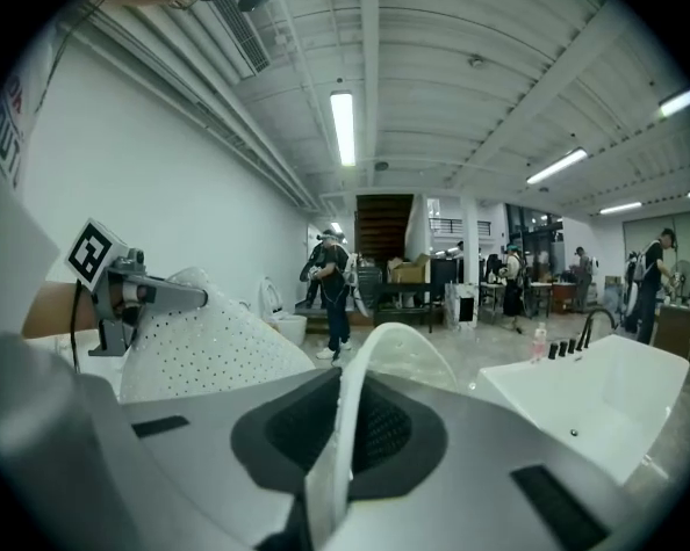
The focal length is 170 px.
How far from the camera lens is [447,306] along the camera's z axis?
3.033 meters

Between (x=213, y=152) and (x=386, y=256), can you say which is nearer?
(x=213, y=152)

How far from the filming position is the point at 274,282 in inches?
115.09

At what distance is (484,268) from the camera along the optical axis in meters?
3.380

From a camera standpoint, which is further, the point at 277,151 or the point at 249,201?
the point at 249,201

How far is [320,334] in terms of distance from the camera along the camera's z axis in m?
2.858

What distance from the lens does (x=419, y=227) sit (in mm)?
3675

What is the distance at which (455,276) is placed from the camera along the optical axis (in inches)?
131.94

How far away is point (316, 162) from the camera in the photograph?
2.680m

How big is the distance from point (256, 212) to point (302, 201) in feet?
4.690

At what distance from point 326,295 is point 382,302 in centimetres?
195.7

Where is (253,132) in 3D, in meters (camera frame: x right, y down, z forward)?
(-1.041, -1.638, 1.562)

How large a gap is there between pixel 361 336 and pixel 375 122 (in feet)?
9.966

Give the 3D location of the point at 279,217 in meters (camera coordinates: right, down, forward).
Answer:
(-1.230, -1.095, 3.102)

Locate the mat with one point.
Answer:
(345, 430)

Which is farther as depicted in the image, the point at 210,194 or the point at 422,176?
the point at 422,176

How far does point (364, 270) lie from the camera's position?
358.7cm

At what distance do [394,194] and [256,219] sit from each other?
295.6 cm
